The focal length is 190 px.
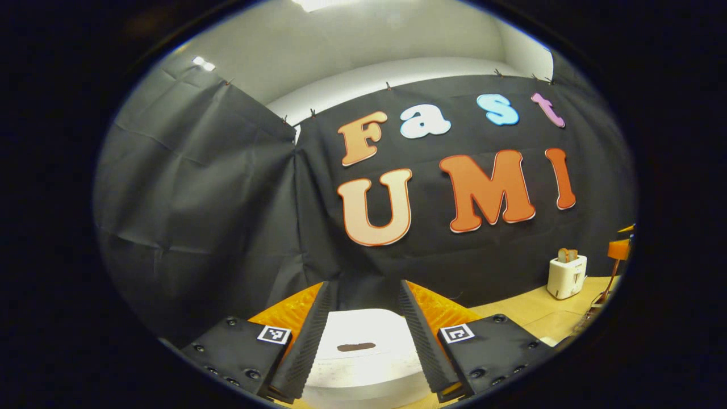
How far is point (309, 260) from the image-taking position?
65.4cm

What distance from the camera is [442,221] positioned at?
0.475 m

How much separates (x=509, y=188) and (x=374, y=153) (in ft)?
1.532

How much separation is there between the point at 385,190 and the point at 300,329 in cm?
53.0

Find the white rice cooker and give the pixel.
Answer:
(363,358)

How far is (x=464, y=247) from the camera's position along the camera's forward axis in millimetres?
438

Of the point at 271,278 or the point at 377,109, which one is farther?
the point at 377,109

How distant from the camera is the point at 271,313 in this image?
80mm

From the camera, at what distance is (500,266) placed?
38.5cm

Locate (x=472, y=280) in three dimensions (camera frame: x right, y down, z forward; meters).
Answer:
(0.311, 0.238, 0.416)

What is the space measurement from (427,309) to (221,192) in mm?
617

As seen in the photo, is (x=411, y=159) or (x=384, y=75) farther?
(x=384, y=75)

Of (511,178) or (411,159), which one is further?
(411,159)

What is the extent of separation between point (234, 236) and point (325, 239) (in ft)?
1.096

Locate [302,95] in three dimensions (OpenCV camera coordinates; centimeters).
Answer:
(-49.5, -102.1, 115.0)

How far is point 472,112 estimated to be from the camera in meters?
0.473

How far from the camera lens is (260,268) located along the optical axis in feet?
1.695

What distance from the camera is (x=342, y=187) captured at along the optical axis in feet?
2.113
